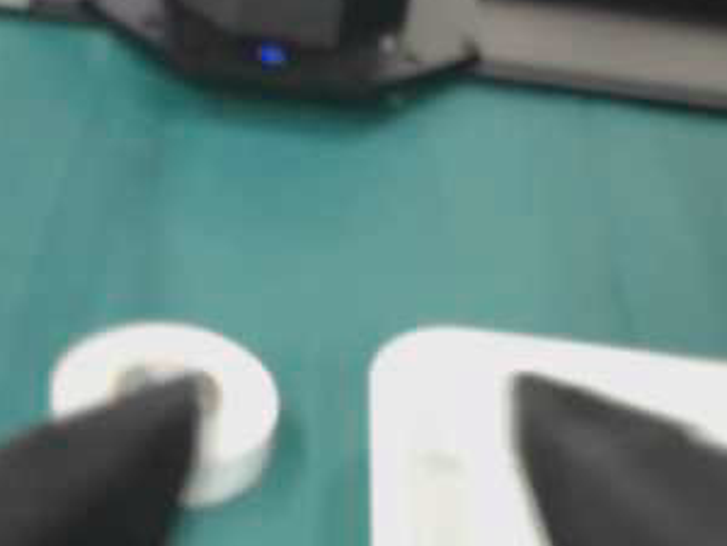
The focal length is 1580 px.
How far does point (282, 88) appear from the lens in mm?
763

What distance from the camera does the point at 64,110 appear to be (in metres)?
0.727

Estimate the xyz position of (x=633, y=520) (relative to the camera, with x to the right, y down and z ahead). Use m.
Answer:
(0.019, 0.017, 0.108)

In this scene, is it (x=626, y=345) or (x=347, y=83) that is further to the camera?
(x=347, y=83)

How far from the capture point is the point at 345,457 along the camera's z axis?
1.785 ft

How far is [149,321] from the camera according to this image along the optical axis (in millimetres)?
594

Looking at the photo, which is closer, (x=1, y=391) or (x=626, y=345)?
(x=1, y=391)

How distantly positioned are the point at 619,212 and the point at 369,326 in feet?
0.545

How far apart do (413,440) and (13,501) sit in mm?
434

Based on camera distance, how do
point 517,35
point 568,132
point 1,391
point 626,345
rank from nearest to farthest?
point 1,391 → point 626,345 → point 568,132 → point 517,35

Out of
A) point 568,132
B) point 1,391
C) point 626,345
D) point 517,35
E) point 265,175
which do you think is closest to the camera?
point 1,391

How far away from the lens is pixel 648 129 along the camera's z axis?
803 mm

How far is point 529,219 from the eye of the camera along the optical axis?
2.319 ft

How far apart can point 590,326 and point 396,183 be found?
125 millimetres

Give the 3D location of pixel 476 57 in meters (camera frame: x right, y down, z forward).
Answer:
(0.058, -0.111, 0.820)

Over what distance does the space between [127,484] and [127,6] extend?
0.703 meters

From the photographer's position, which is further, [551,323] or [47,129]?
[47,129]

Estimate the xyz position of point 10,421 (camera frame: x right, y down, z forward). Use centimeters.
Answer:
(-12.0, 5.0, 53.5)

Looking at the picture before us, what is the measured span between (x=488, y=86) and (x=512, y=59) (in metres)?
0.044

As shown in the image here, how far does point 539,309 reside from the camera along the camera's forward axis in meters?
0.646

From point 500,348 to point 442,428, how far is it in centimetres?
3.5

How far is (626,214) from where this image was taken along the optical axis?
0.724 meters

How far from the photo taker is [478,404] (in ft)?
1.803
